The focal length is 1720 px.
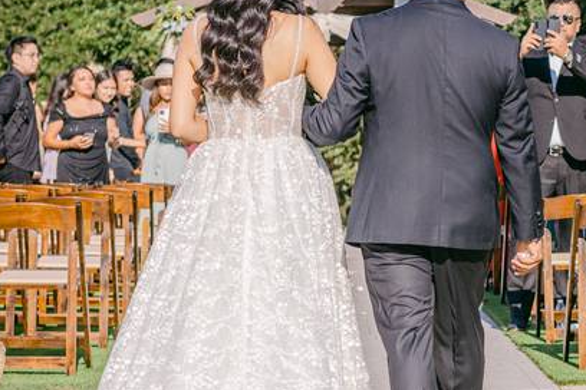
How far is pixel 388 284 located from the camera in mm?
6518

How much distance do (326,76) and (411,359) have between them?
1.11 m

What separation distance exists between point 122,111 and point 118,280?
8.48 m

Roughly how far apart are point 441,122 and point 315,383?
1122 millimetres

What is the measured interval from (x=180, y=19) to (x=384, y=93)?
19.7 metres

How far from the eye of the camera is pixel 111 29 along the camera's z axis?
127 feet

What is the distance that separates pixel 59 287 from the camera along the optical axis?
11.1 metres

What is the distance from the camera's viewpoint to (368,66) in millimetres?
6431

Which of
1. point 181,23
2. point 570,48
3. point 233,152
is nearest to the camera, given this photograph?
point 233,152

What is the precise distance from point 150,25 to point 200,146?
2189 centimetres

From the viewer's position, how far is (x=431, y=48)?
6402 mm

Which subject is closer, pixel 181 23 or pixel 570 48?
pixel 570 48

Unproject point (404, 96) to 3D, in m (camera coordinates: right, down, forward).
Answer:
(0.42, -0.37, 6.42)

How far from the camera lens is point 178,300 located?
6.23 m

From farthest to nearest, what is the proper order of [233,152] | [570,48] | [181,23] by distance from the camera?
1. [181,23]
2. [570,48]
3. [233,152]

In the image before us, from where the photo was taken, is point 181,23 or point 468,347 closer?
point 468,347

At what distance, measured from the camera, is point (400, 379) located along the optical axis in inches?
254

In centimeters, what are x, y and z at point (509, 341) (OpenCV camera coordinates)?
(149, 102, 1182)

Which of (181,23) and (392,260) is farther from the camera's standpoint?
(181,23)

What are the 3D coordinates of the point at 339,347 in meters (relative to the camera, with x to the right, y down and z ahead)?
(0.17, 0.55, 6.21)

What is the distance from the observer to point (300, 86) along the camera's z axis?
6.39 metres

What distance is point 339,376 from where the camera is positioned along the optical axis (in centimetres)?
610

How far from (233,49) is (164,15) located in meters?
21.2
